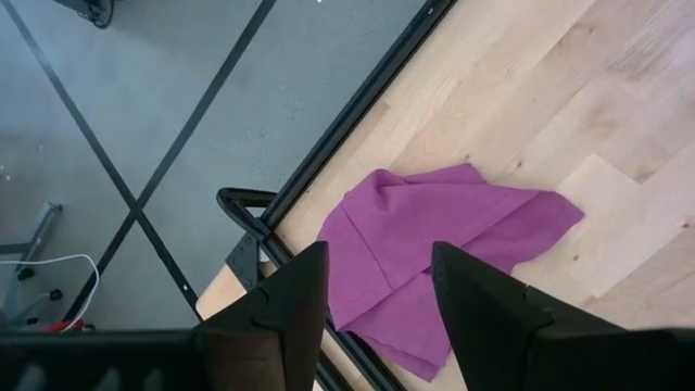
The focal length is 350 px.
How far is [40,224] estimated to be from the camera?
88.76 inches

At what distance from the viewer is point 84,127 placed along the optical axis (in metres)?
2.17

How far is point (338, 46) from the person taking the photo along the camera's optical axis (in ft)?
4.56

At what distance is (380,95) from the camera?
0.41m

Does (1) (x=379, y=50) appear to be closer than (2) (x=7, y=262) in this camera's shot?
Yes

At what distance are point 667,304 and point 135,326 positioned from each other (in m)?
2.23

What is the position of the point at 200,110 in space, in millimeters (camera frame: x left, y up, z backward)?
(739, 438, -1723)

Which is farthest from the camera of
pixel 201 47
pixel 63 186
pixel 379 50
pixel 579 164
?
pixel 63 186

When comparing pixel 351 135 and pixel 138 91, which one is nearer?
pixel 351 135

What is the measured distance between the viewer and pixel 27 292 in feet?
7.87

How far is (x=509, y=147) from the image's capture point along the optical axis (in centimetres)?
35.4

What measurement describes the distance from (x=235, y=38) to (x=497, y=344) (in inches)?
72.81

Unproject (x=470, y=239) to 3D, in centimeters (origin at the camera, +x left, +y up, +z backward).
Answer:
(-11.7, -3.9, -34.1)

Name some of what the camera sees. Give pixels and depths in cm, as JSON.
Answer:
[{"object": "purple cloth", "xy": [407, 223], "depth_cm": 36.2}]

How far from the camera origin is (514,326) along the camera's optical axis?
63 mm

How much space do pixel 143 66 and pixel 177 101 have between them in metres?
0.37

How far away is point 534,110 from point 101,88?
8.221 feet

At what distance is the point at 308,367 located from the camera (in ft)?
0.26
